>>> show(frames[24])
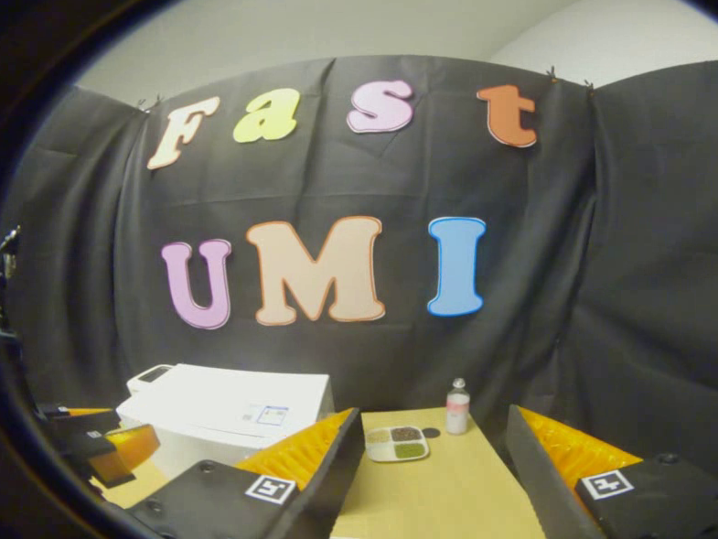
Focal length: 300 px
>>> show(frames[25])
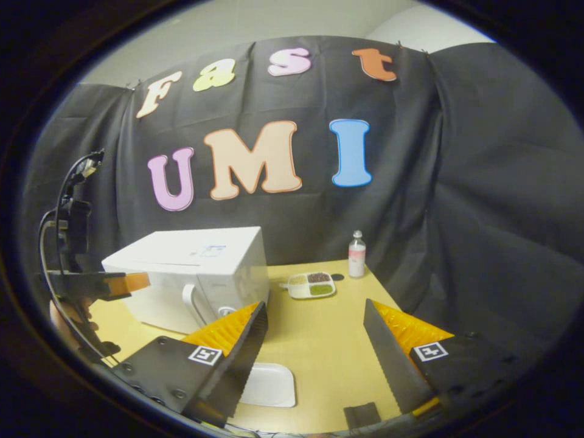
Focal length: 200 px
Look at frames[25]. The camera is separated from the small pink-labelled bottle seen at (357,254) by 23.9 in.
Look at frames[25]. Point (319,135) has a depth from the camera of 25.8 in.
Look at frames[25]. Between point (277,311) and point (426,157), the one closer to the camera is point (277,311).
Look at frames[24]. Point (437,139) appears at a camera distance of 28.6 in.
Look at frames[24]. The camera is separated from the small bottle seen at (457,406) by 24.2 in.
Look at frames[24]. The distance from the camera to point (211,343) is 30.8 in.
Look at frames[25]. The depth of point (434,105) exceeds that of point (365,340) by 7.7 in.
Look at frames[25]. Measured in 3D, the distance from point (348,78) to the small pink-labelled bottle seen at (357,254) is 31.7 in.
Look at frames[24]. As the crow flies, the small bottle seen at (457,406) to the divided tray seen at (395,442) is 7.7 in.
